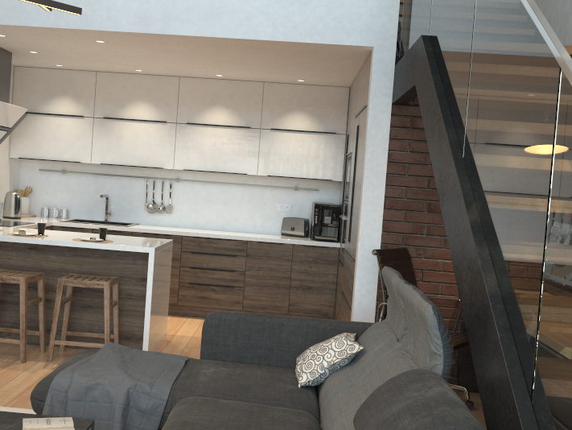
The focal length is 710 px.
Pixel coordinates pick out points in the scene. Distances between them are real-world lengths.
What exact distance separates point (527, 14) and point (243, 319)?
2214 mm

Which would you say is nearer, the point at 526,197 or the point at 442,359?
the point at 526,197

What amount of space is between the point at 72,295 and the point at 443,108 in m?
3.24

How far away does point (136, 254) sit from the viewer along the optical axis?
5.40 m

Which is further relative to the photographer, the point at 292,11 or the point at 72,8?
the point at 292,11

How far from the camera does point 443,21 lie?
367 cm

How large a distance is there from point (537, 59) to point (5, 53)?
208 inches

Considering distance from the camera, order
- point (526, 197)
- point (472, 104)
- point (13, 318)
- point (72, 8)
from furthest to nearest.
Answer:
point (13, 318) > point (472, 104) > point (72, 8) > point (526, 197)

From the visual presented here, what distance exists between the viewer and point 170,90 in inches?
284

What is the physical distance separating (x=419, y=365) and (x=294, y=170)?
4.54 metres

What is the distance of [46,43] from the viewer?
5.80 metres

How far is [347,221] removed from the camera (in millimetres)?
6247

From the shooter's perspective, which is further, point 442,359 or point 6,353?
point 6,353

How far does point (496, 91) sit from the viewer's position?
2599 mm

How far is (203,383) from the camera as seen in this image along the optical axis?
336cm

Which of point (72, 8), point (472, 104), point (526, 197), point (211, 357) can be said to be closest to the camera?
point (526, 197)

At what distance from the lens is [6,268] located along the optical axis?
542 centimetres

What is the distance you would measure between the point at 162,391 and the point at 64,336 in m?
2.35

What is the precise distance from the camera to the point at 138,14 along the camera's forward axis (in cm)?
511

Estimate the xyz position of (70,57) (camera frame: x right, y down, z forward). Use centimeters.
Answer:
(-198, -144, 643)

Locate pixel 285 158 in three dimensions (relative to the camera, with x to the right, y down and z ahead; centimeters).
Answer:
(-1, -57, 722)

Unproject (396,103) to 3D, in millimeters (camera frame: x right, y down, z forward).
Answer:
(776, -788, 5088)

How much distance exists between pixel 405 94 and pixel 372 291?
1439 mm
